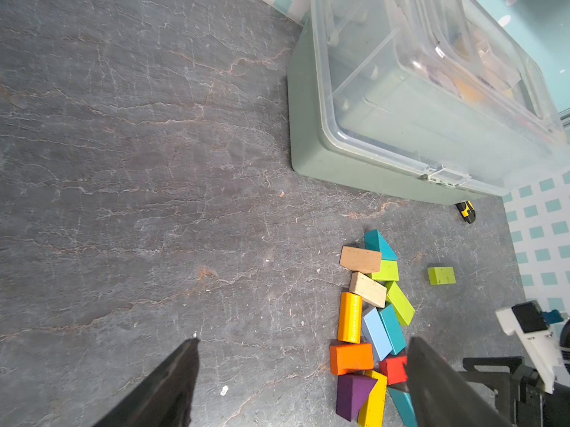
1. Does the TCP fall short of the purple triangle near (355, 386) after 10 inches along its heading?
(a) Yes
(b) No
b
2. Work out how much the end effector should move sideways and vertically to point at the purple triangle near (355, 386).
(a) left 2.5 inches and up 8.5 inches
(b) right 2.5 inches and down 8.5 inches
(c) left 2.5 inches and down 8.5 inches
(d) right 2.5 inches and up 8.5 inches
b
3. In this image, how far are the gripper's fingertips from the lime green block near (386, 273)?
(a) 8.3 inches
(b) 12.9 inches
b
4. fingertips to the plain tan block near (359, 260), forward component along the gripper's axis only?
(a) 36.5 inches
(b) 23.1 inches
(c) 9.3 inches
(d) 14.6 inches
c
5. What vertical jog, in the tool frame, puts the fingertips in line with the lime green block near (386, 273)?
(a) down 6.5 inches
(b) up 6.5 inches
a
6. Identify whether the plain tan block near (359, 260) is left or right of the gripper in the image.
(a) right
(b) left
a
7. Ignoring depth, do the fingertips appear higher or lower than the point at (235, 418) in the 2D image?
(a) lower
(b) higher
b
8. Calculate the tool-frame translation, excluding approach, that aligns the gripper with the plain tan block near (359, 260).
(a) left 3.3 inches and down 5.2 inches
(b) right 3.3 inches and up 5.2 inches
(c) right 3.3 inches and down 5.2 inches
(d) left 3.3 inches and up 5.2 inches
c
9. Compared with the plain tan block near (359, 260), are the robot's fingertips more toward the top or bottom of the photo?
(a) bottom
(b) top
a
